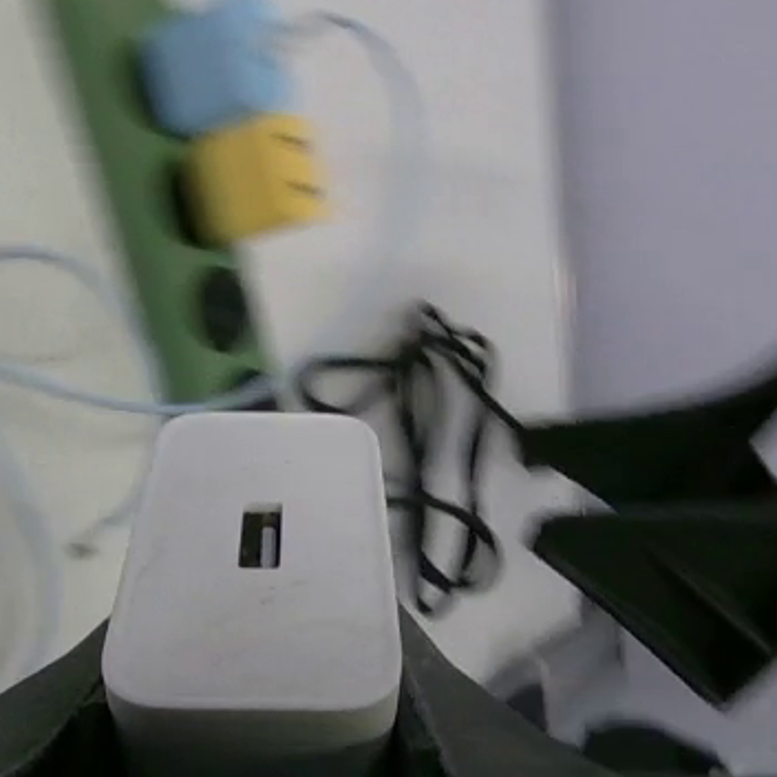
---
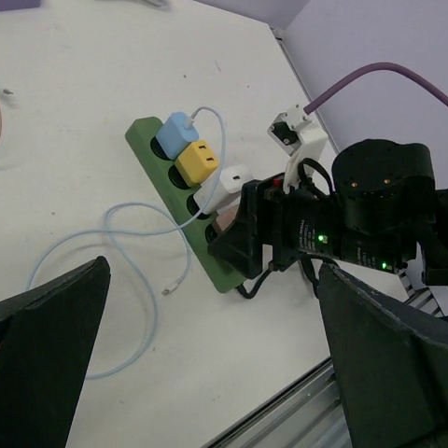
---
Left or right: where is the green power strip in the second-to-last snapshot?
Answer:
left
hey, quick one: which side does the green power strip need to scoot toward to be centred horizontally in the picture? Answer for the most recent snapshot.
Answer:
right
